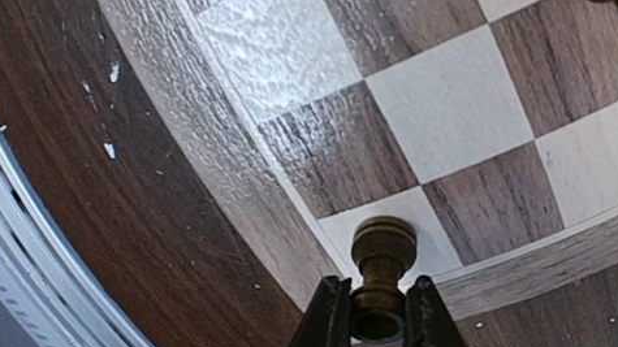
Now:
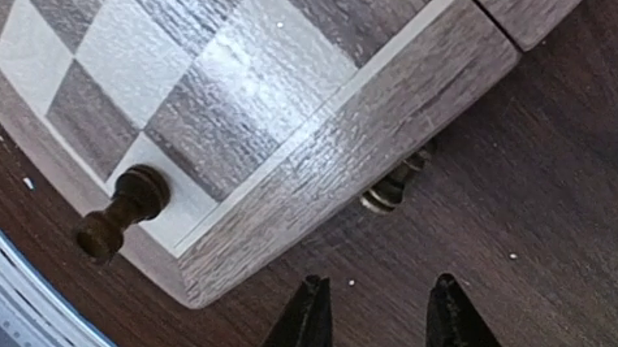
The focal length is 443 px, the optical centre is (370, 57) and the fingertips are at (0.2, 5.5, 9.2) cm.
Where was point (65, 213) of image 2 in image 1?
[156, 198]
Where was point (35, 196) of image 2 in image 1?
[114, 167]
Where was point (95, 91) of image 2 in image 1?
[373, 125]
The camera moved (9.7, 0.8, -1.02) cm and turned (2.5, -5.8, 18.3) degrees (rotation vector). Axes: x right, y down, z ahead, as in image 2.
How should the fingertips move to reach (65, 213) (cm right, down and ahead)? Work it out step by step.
Match in image 1: (156, 198)
Lens distortion: too large to triangulate
Depth ≈ 16.3 cm
Right of the camera ≈ -14.2 cm
Down from the camera ≈ 7.3 cm
Offset = (right, down, depth) - fingertips = (-14.2, 7.3, 16.3) - (0.2, 5.5, 9.2) = (-14.4, 1.8, 7.1) cm
Between the fingers? no
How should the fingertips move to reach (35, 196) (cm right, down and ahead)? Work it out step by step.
Match in image 1: (114, 167)
Lens distortion: too large to triangulate
Depth ≈ 16.3 cm
Right of the camera ≈ -16.1 cm
Down from the camera ≈ 6.7 cm
Offset = (right, down, depth) - fingertips = (-16.1, 6.7, 16.3) - (0.2, 5.5, 9.2) = (-16.3, 1.2, 7.1) cm
Between the fingers? no
